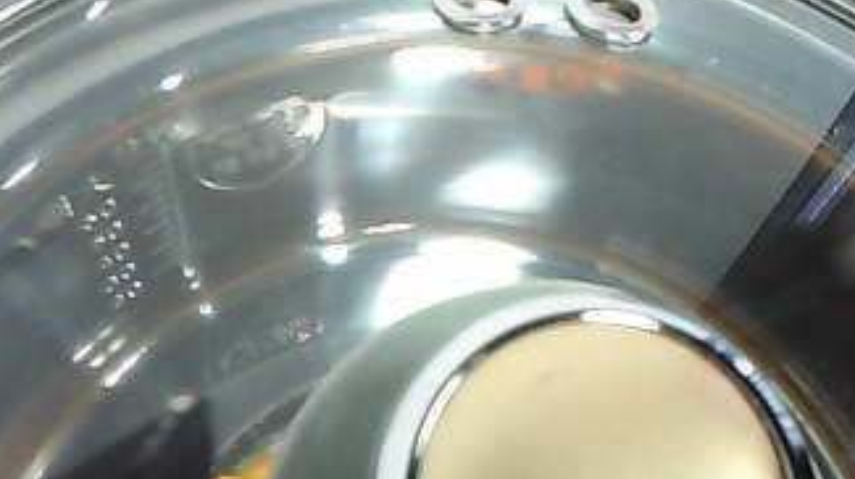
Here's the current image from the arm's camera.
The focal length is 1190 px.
Q1. Say whether the lid located at (264, 138) is left of the gripper.
A1. yes

Q2. how far is the lid located at (264, 138) in front of gripper along the direction its pointing
Give it in millimetres.
A2. around 88 mm

Q3. Robot, how far up or down in your own frame do you need to shift to line up with the lid located at (264, 138) (millimetres)?
A3. 6 mm up

